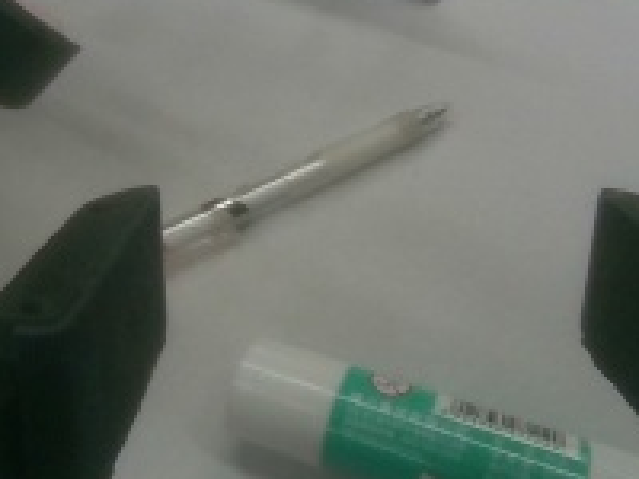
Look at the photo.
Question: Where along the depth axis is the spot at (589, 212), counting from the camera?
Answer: roughly 22.6 cm

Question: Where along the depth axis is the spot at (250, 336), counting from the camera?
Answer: roughly 20.5 cm

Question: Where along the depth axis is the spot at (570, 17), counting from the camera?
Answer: roughly 28.8 cm

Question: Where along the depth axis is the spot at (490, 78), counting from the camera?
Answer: roughly 26.7 cm

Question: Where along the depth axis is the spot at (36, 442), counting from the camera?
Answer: roughly 6.8 cm

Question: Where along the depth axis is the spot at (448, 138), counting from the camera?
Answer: roughly 24.9 cm

